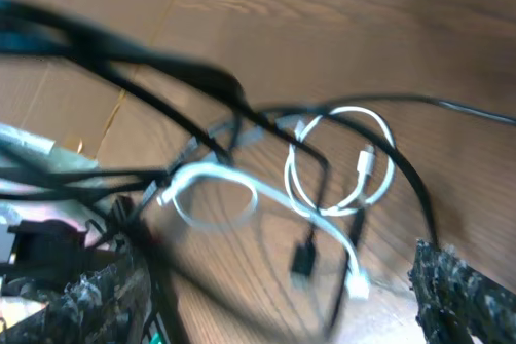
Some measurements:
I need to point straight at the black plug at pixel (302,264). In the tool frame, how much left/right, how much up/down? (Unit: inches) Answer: Right by 1.0 inches and down by 4.9 inches
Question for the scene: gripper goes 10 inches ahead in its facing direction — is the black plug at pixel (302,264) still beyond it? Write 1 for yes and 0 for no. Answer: 0
